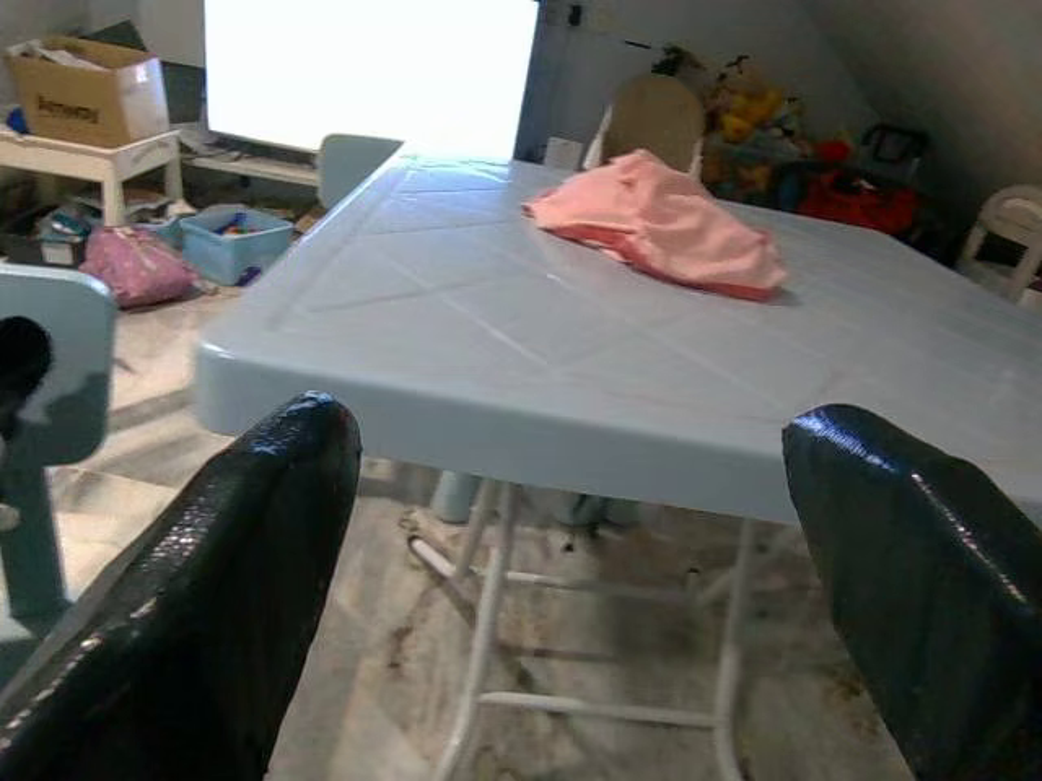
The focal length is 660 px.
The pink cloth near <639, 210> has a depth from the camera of 561mm.
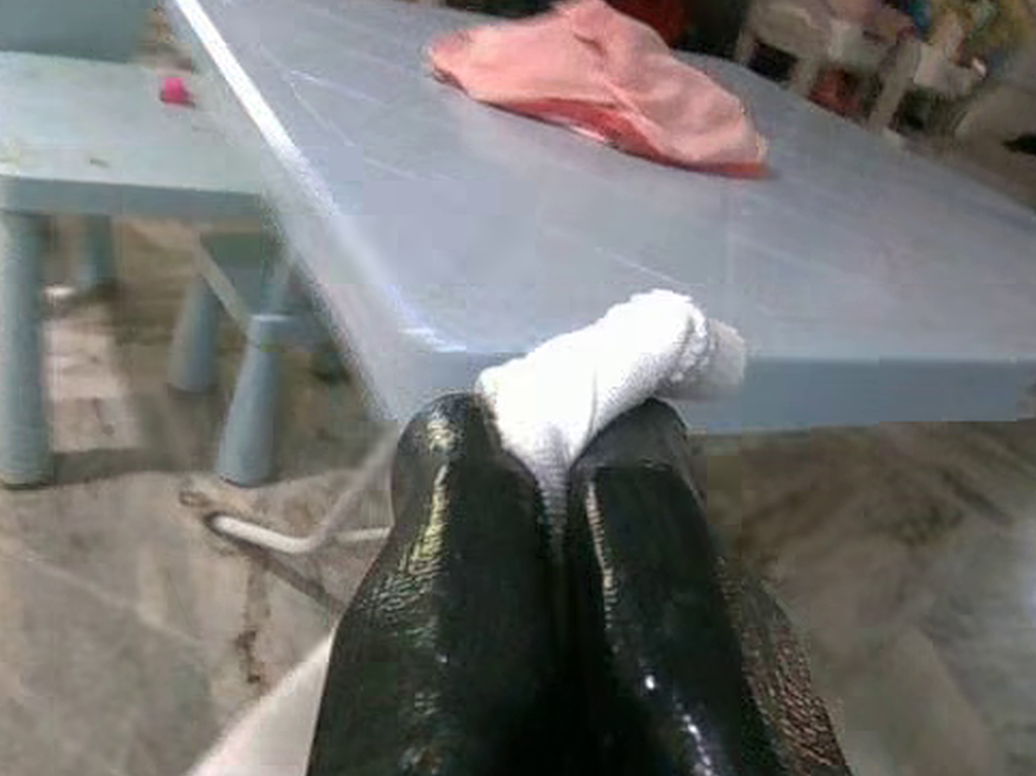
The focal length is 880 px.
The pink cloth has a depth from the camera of 636mm.
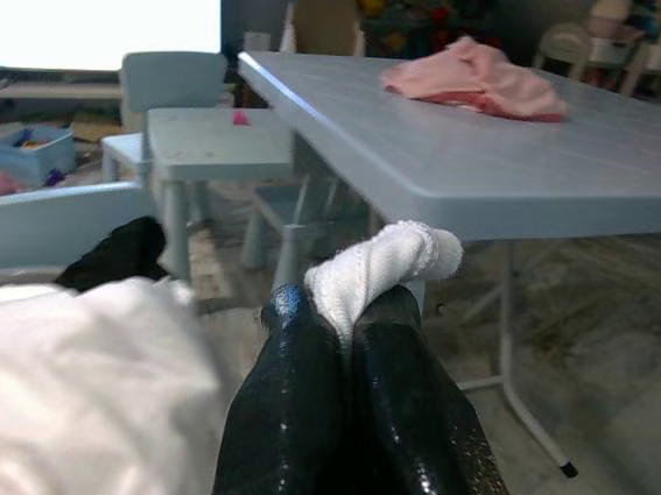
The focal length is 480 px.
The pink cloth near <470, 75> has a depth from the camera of 666mm.
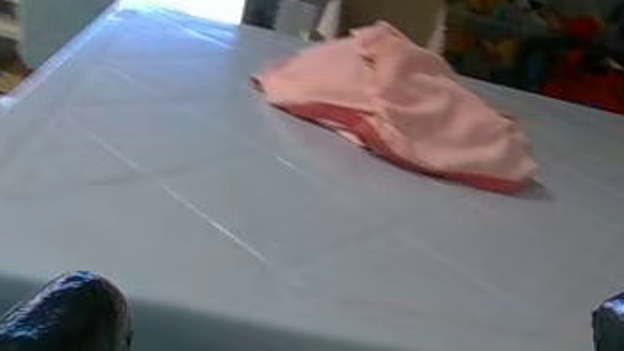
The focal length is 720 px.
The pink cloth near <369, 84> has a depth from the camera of 541mm.
